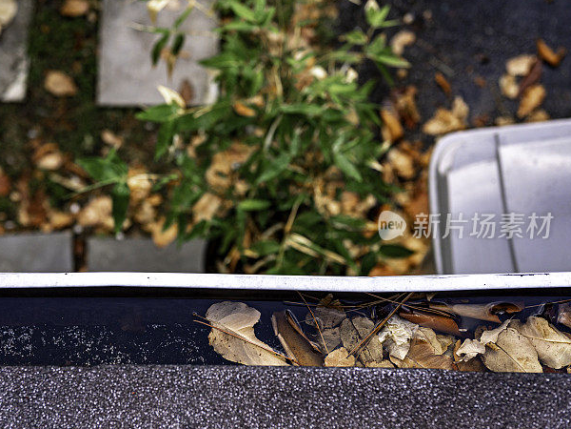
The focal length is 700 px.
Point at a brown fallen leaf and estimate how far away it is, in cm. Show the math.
Position in the image: (240, 336)
Opposite edges: (210, 306), (286, 365)
Apparent span = √((286 - 210)² + (365 - 306)²) = 96 px
Actual span ≈ 12.5 cm
Depth = focal length · actual span / apparent span = 700 · 12.5 / 96 = 91.1 cm
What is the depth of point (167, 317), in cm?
91.4
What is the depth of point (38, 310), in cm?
91.8
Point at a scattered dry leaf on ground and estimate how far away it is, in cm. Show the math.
Position in the image: (448, 119)
Opposite edges: (424, 132), (467, 107)
Apparent span = √((467 - 424)² + (132 - 107)²) = 50 px
Actual span ≈ 12.6 cm
Depth = focal length · actual span / apparent span = 700 · 12.6 / 50 = 176.4 cm
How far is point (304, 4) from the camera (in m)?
1.769
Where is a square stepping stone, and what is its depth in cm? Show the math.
Position in the image: (138, 46)
Opposite edges: (98, 63), (217, 38)
Apparent span = √((217 - 98)² + (63 - 38)²) = 122 px
Actual span ≈ 31.0 cm
Depth = focal length · actual span / apparent span = 700 · 31.0 / 122 = 177.9 cm
